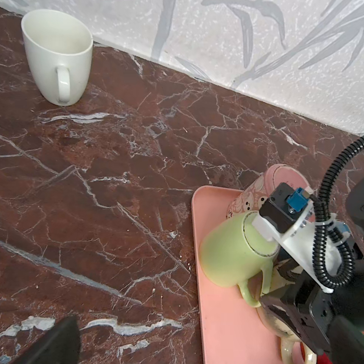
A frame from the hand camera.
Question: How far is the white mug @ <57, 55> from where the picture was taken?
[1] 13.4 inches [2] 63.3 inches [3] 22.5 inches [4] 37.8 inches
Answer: 1

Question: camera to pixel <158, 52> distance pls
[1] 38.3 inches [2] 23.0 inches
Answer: 2

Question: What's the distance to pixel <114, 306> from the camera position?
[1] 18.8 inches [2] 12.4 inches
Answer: 2

